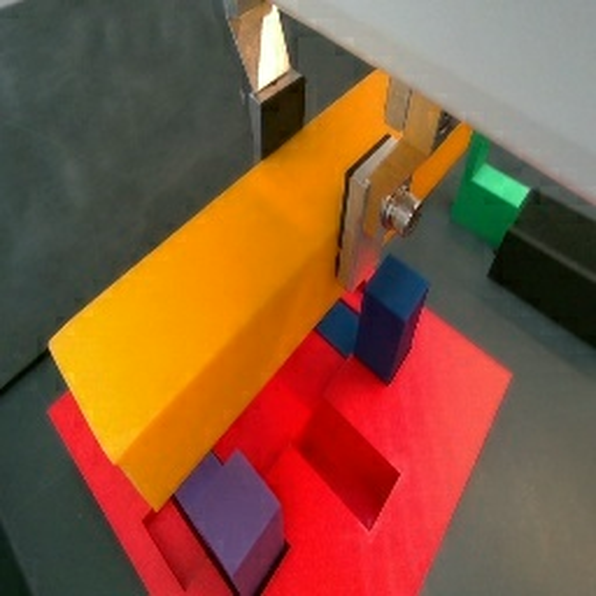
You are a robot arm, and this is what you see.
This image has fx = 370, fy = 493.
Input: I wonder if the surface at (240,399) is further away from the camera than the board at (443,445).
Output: no
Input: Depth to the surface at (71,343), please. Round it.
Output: 4 inches
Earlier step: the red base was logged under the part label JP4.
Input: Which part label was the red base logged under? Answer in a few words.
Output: Part label JP4
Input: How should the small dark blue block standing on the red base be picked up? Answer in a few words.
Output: Grip opposite sides, lift straight up.
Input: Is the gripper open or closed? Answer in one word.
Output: Open
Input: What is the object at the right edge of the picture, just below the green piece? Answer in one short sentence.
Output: It is a black block.
